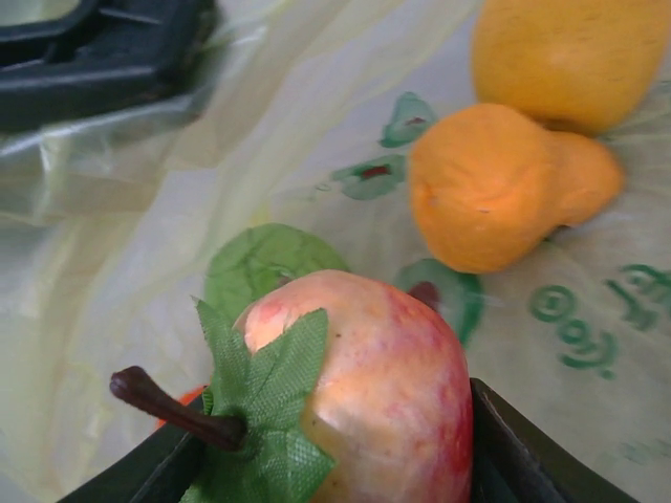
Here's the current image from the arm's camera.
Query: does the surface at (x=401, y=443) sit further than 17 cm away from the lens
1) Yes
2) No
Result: 2)
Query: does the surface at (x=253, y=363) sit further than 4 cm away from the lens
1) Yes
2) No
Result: 1)
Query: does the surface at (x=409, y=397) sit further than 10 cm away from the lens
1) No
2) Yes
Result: 1)
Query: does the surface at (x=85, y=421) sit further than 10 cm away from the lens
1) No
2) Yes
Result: 2)
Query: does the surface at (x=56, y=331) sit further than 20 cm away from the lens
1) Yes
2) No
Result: 1)
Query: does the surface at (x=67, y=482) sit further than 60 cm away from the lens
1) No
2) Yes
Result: 1)
